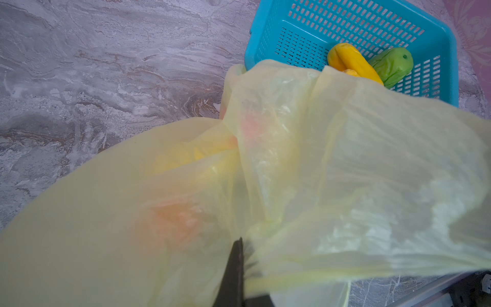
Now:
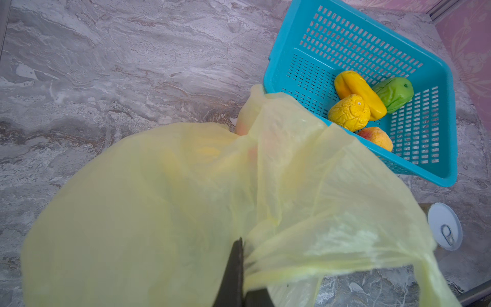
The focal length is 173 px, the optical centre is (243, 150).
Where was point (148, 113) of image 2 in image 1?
[121, 104]
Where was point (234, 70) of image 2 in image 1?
[216, 50]
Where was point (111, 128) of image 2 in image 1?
[81, 122]
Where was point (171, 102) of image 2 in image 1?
[146, 89]
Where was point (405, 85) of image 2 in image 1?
[404, 56]
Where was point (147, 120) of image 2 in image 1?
[121, 111]
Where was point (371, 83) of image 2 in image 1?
[368, 56]
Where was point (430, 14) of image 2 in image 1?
out of view
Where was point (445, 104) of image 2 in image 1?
[447, 75]
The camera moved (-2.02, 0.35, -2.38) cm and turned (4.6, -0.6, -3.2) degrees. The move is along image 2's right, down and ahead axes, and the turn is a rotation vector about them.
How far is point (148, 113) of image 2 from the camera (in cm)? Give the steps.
Match in image 1: (121, 104)
Lens distortion: small
Without the rotation = (121, 104) rotated by (-4.6, 0.6, 3.2) degrees = (128, 112)
Parallax in x = 128 - 148 = -20 px
Pixels from centre = 128 - 243 = -115 px
Depth = (focal length · move right - pixels from centre · move ahead) / parallax = (173 · (-2.02) - (-115) · (-2.38)) / (-20) = (-349.46 - 273.7) / (-20) = -623.16 / (-20) = 31.2 cm
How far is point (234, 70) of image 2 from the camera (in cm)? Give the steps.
Match in image 1: (216, 50)
Lens distortion: small, but non-square pixels can throw off triangulation
Depth by eye ≈ 37.2 cm
